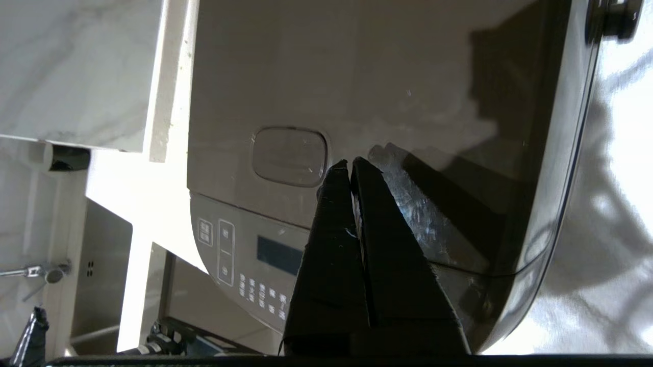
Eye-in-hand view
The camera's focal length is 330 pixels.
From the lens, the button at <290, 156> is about 190 mm away.
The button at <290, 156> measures 34 mm across.
